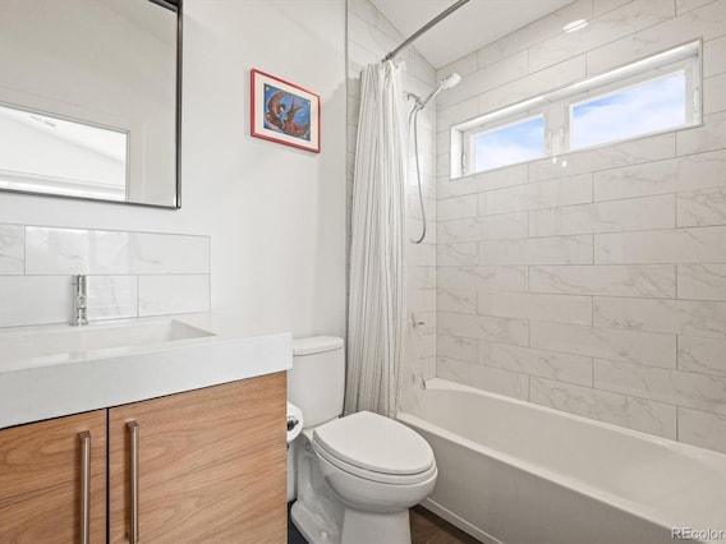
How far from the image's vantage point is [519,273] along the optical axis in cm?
212

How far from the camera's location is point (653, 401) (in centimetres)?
169

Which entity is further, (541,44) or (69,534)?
(541,44)

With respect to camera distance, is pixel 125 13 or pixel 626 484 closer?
pixel 125 13

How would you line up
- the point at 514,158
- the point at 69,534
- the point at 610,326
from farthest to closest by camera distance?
the point at 514,158 → the point at 610,326 → the point at 69,534

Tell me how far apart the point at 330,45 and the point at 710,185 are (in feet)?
6.16

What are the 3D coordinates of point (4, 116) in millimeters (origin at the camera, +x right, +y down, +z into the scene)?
(-1086, -470, 1020)

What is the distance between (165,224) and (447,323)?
1.82 meters

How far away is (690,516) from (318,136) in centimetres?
222

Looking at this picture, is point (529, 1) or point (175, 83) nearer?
point (175, 83)

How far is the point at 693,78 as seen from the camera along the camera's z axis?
168cm

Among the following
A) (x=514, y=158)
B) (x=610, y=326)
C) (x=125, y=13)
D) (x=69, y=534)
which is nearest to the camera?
(x=69, y=534)

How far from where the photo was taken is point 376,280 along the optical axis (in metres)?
1.83

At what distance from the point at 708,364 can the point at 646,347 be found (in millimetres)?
206

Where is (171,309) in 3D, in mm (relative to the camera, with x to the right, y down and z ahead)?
(-731, 144, 1320)

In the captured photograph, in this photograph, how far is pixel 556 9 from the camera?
198 cm

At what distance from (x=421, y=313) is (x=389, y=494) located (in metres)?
1.33

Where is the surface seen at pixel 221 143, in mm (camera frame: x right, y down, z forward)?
(-603, -545, 1481)

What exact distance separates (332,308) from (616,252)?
1427 mm

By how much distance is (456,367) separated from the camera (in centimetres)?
240

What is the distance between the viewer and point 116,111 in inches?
48.2

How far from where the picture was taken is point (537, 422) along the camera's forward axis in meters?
1.98

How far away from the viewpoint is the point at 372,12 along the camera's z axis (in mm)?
2109
